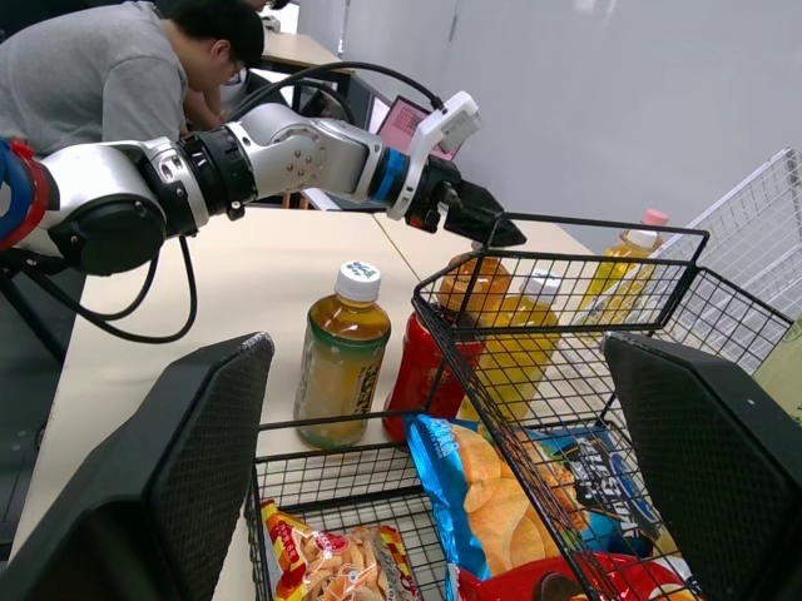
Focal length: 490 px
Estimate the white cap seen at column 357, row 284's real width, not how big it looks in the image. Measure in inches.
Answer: 1.1 in
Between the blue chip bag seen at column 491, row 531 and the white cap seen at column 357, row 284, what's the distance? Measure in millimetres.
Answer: 166 mm
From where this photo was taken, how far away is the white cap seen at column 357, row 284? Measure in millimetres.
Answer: 317 mm
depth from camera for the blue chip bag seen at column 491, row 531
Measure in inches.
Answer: 10.6 in
